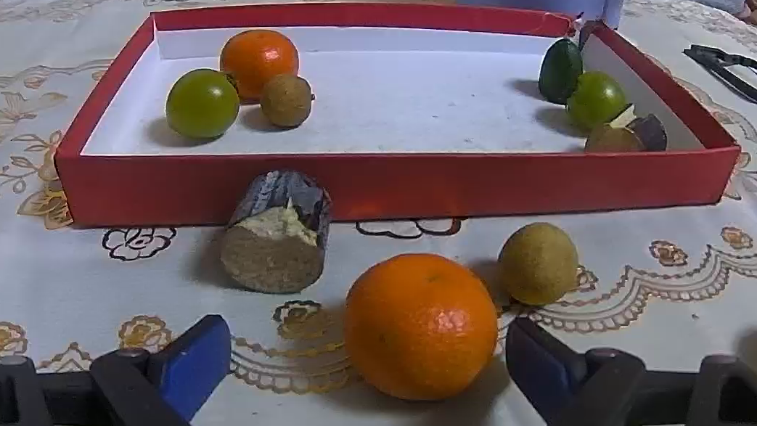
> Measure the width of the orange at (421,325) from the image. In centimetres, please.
4.3
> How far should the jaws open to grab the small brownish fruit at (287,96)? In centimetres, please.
2.5
